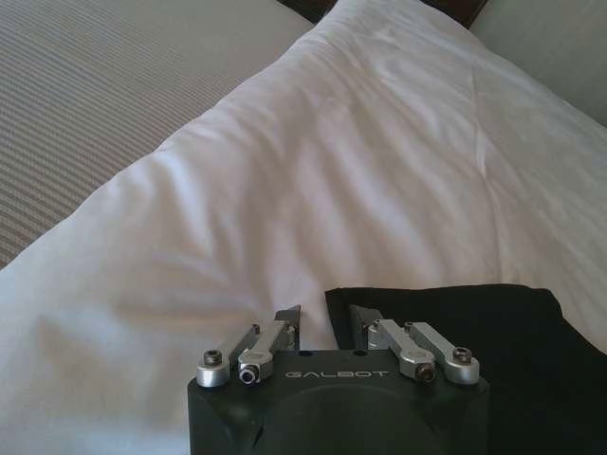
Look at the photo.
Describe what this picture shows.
A robot gripper is held over rumpled white bedding, with a piece of black fabric lying at the lower right.
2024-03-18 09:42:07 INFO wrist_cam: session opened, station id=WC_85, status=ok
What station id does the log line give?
WC_85
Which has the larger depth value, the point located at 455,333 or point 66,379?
The point located at 455,333
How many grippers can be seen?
Just one.
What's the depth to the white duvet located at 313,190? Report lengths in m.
About 0.307 m
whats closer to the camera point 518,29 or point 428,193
Point 428,193
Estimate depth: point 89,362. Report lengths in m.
About 0.152 m
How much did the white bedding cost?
I can't tell its price from the photo.
